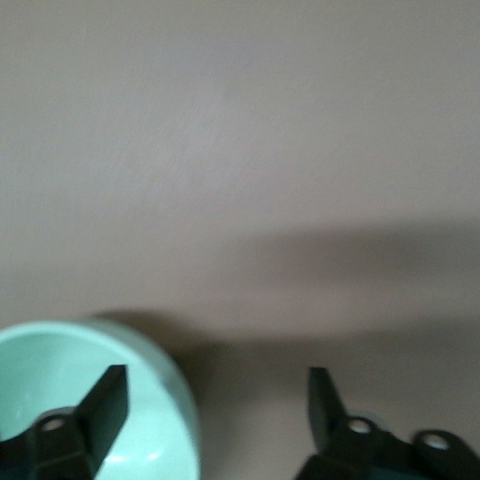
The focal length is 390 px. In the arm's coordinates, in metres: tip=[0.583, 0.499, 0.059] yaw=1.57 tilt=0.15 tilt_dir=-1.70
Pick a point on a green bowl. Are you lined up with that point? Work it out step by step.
Green bowl: at (31, 369)
Going straight down, the gripper lands at: (241, 335)
Error right in the picture ≈ -0.120 m
Error up in the picture ≈ -0.018 m
Picture right, in the arm's axes = (cos(yaw), sin(yaw)) = (cos(1.57), sin(1.57)) = (0.001, 1.000)
Picture up, in the arm's axes = (-sin(yaw), cos(yaw)) = (-1.000, 0.001)
Move = error right · picture right + error up · picture up = -0.120 · (0.001, 1.000) + (-0.018) · (-1.000, 0.001) = (0.018, -0.120) m
Target = tip + move = (0.583, 0.499) + (0.018, -0.120) = (0.601, 0.379) m
Length of the move = √(0.018² + (-0.120)²) = 0.121 m
Lined up (within 0.02 m)? 0.121 ≥ 0.02, so no
